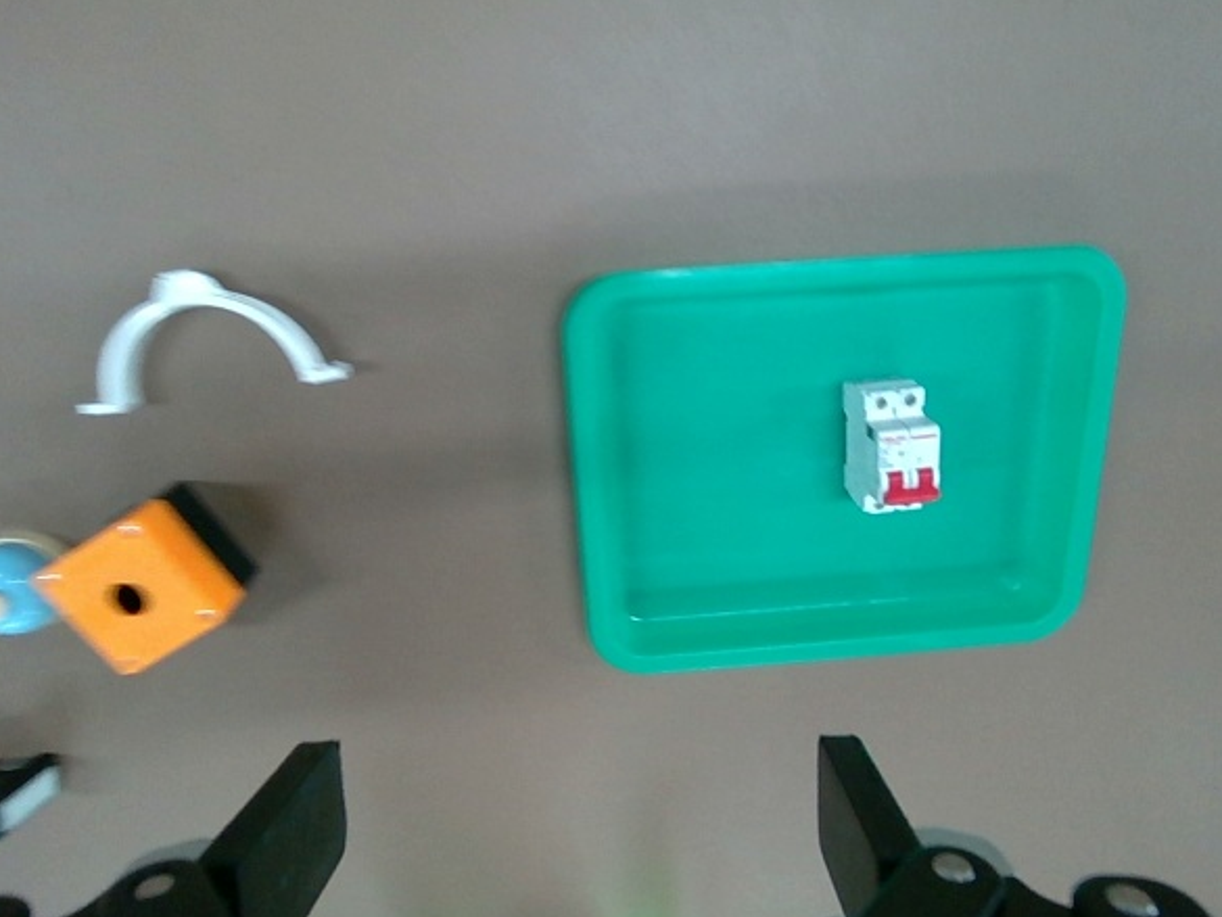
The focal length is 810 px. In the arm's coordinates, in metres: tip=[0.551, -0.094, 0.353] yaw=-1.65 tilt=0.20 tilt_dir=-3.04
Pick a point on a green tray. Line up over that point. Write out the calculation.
Green tray: pixel (629, 581)
Going straight down, the gripper lands at: (588, 385)
Gap right in the picture: about 0.024 m
Gap up in the picture: about -0.143 m
Picture right, in the arm's axes = (cos(yaw), sin(yaw)) = (cos(-1.65), sin(-1.65)) = (-0.079, -0.997)
Picture up, in the arm's axes = (-sin(yaw), cos(yaw)) = (0.997, -0.079)
Move = gap right * picture right + gap up * picture up = 0.024 * (-0.079, -0.997) + (-0.143) * (0.997, -0.079) = (-0.144, -0.013) m
Goal = tip + move = (0.551, -0.094) + (-0.144, -0.013) = (0.407, -0.107) m
Distance to move = sqrt((-0.144)^2 + (-0.013)^2) = 0.145 m
Lined up before moving (within 0.02 m)? 0.145 >= 0.02, so no
